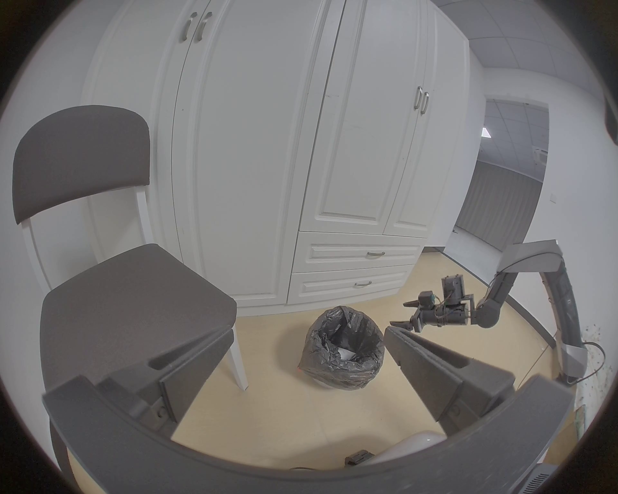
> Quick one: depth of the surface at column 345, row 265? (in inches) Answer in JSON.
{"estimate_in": 29.1}
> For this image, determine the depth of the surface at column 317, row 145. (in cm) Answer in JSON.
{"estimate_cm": 45.1}
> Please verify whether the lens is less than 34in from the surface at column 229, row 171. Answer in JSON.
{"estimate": true}
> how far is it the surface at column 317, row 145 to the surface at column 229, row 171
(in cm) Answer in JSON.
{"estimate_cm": 26.7}
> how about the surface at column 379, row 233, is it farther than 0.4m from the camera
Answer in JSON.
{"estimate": true}
